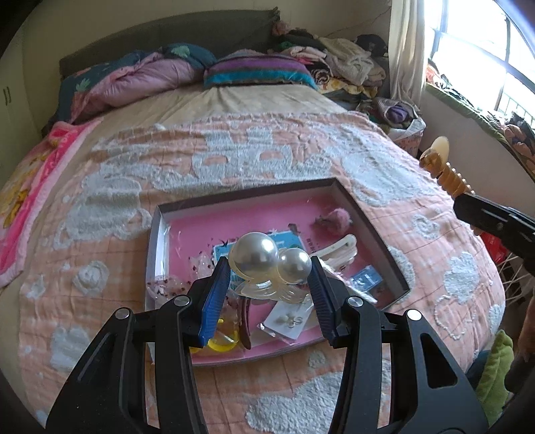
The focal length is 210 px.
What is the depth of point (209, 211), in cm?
31.0
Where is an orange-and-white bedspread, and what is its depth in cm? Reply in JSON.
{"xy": [251, 157], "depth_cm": 43.8}
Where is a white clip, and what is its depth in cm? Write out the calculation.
Pixel: (338, 249)
Opposite edges: (333, 243), (346, 267)
Size in pixels = √((346 − 333)² + (267 − 243)²) = 27 px
Real size ≈ 3.4 cm
Distance = focal length × real size / size in pixels = 210 × 3.4 / 27 = 26.4 cm
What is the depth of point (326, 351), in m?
0.19
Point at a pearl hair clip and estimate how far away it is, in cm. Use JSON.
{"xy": [268, 259], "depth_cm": 9.8}
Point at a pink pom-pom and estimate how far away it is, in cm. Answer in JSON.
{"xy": [334, 219], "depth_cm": 28.2}
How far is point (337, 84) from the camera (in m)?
1.31
